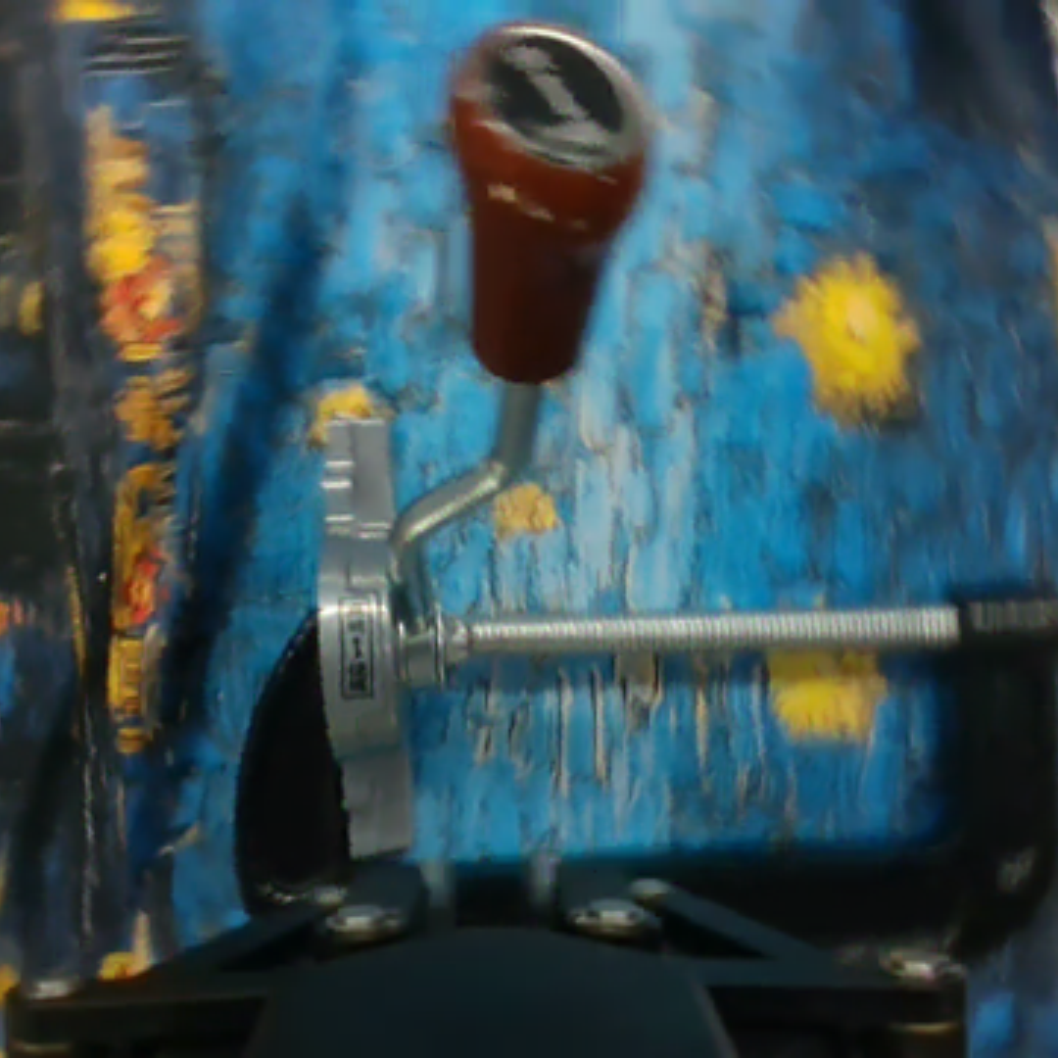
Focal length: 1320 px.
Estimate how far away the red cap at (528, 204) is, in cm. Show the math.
Physical size ≈ 3.5 cm
Edge pixels: (468, 204), (636, 204)
Size in pixels = 636 - 468 = 168 px
Distance = focal length × physical size / size in pixels = 1320 × 3.5 / 168 = 27.5 cm
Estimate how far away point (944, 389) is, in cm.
49.9
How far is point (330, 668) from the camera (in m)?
0.397
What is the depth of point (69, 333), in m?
0.475
